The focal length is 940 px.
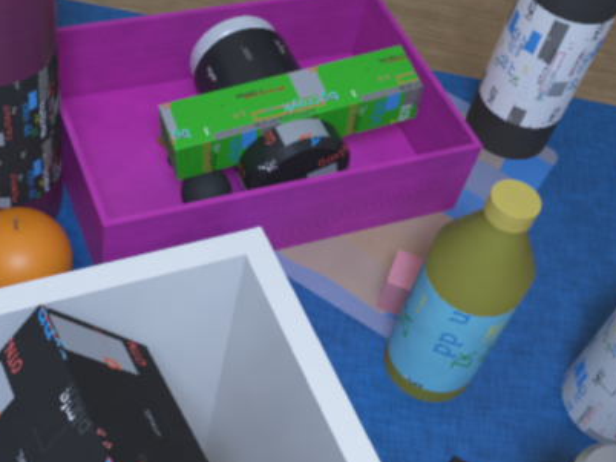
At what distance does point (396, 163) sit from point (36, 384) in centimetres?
39.2

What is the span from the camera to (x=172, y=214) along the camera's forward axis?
64.1 cm

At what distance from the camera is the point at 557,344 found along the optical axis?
2.375ft

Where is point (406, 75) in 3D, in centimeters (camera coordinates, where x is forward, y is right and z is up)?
(72.5, 7.5, 11.8)

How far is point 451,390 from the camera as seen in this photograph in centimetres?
66.1

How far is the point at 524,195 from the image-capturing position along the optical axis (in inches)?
21.82

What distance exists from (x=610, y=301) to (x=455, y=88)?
9.91 inches

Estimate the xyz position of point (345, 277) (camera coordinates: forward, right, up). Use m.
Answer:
(0.727, 0.029, -0.035)

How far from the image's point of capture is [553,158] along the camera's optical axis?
0.853 metres

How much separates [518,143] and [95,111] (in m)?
0.363

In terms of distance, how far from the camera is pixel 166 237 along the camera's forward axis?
2.162 ft

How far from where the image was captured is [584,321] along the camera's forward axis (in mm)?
743

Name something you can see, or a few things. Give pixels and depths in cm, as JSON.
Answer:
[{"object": "bottle", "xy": [463, 295], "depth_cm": 57.6}]

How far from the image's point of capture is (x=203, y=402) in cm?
55.1

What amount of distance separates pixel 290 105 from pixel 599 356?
0.924ft
